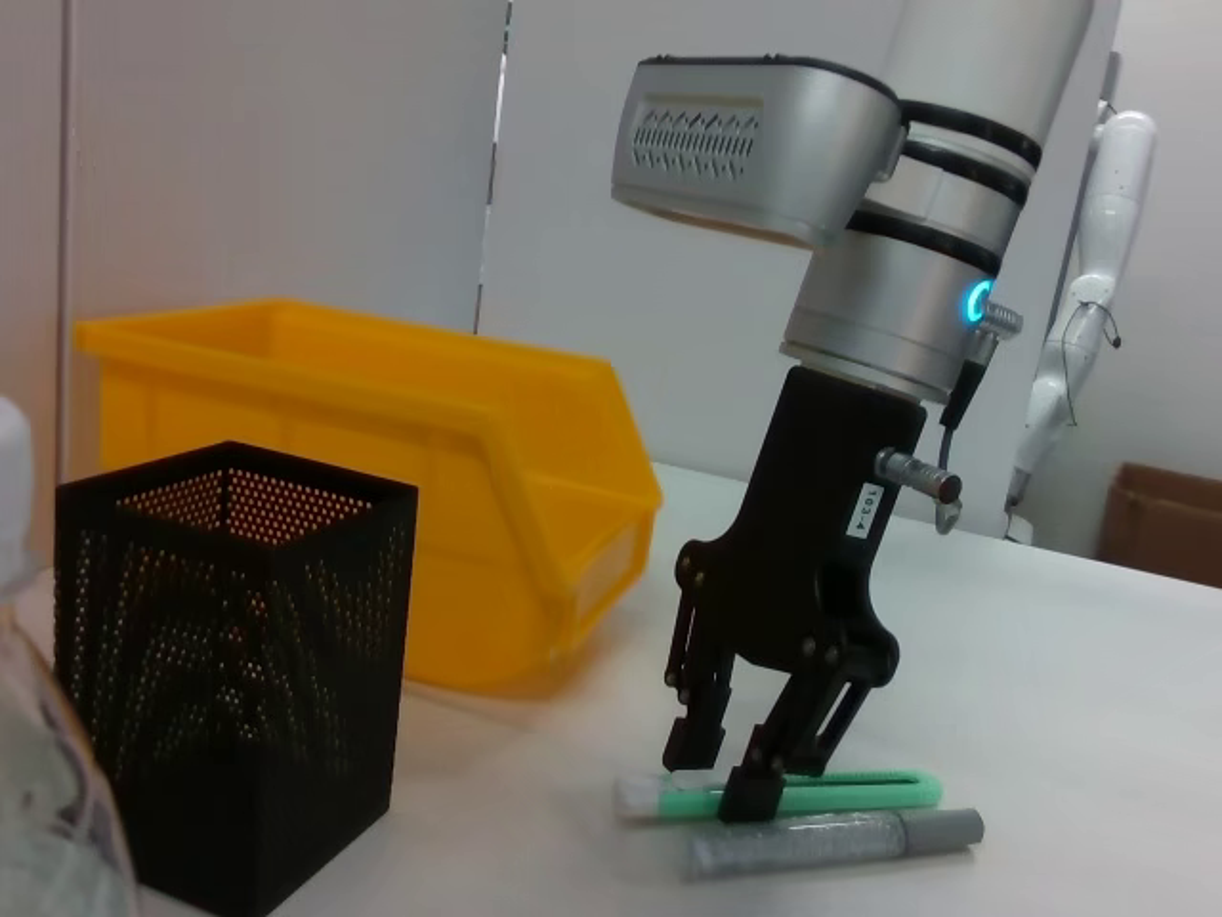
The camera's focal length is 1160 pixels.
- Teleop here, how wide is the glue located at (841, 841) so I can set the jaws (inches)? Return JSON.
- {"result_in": 0.7}
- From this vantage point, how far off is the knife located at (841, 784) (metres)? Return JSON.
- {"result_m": 0.424}
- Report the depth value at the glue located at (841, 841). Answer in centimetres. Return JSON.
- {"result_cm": 38.2}
